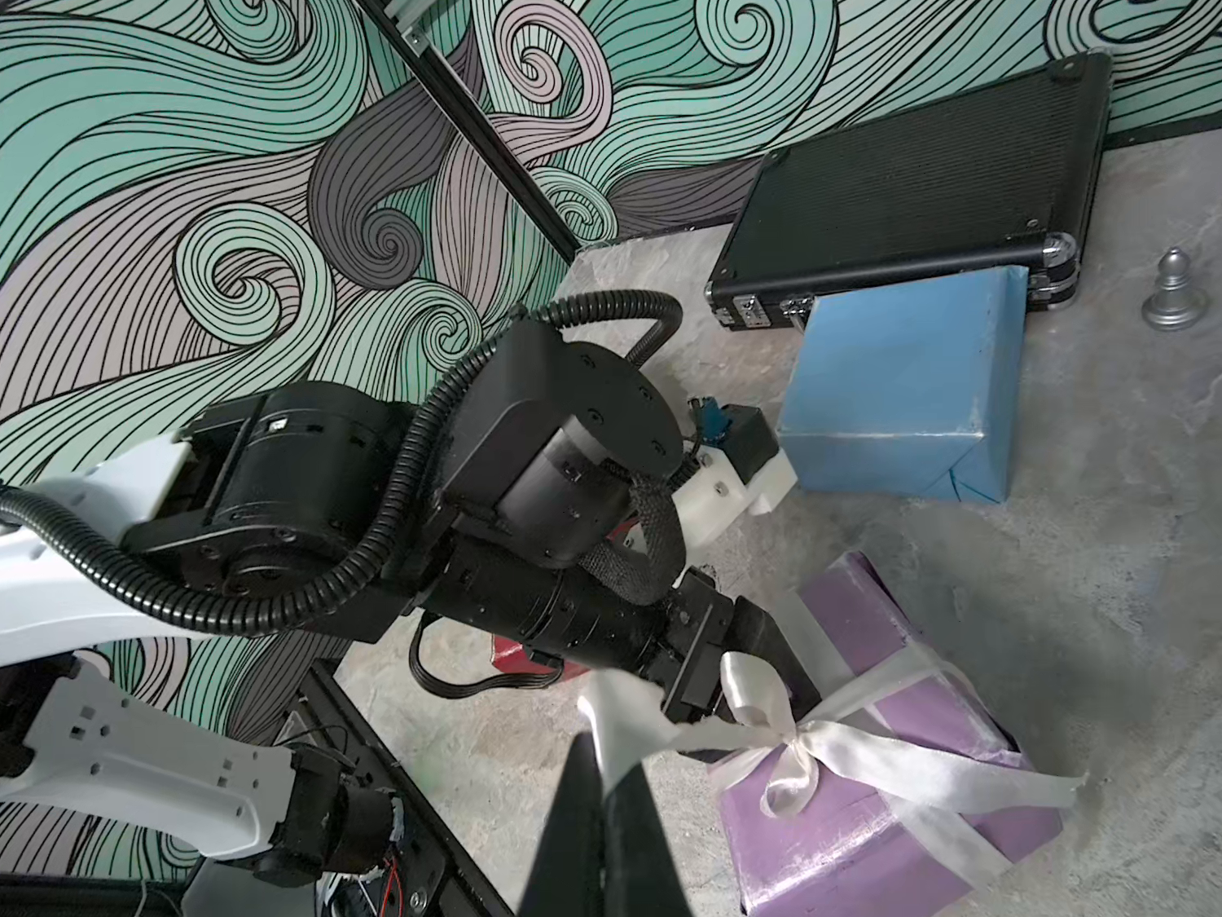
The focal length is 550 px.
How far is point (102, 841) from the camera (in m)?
0.61
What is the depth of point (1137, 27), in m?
0.42
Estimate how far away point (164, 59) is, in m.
0.60
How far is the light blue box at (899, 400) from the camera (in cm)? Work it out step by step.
Actual size ≈ 14.4 cm
Edges: (892, 492), (908, 283)
Size in pixels = √((908 - 892)² + (492 - 283)²) = 210 px
Depth = focal length · actual size / size in pixels = 550 · 14.4 / 210 = 37.7 cm
